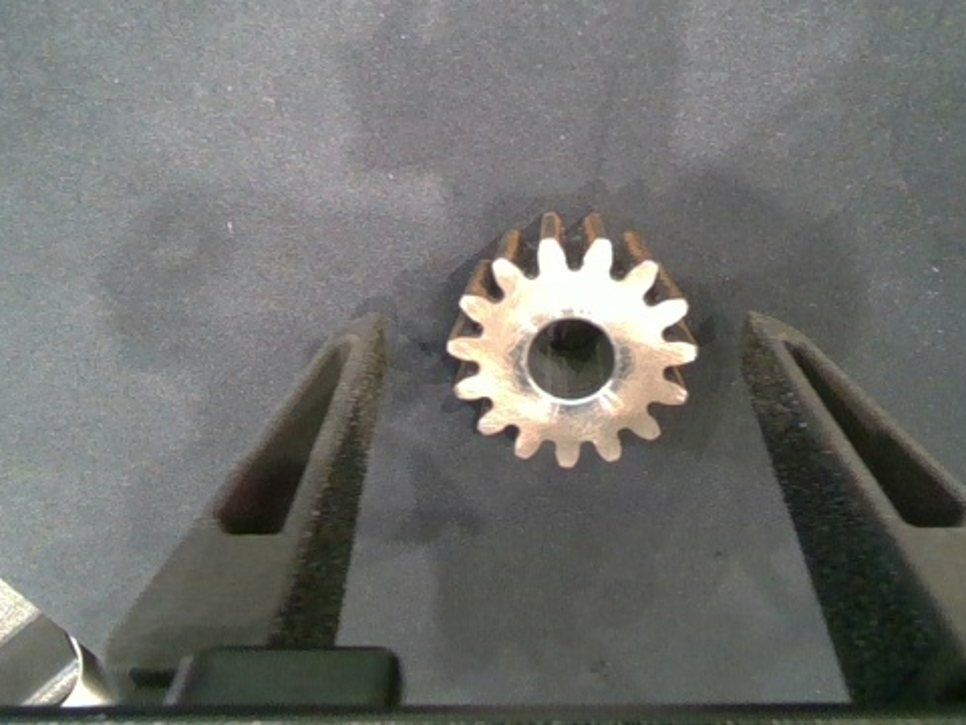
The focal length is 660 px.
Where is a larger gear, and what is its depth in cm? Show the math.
Position in the image: (566, 351)
Endpoints: (499, 256), (638, 436)
Size in the image = sqrt((638 - 499)^2 + (436 - 256)^2) = 227 px
Actual size ≈ 4.0 cm
Depth = focal length * actual size / size in the image = 660 * 4.0 / 227 = 11.6 cm
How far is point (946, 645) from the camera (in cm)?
6.4
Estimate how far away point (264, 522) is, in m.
0.09
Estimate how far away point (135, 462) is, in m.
0.16
